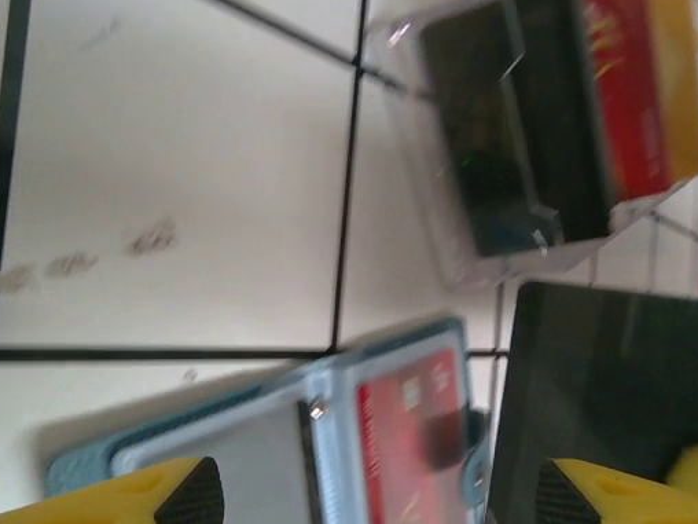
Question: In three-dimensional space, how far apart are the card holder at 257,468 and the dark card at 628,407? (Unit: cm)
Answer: Approximately 10.0 centimeters.

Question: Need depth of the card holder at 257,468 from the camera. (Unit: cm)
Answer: It's about 15.3 centimeters away.

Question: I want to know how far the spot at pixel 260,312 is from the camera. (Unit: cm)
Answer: I'd say 16.5 centimeters.

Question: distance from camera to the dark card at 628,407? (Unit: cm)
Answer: Roughly 12.3 centimeters from the viewpoint.

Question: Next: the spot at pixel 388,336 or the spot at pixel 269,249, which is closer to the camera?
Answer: Should be the spot at pixel 269,249.

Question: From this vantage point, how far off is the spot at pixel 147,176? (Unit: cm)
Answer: It's 14.3 centimeters away.

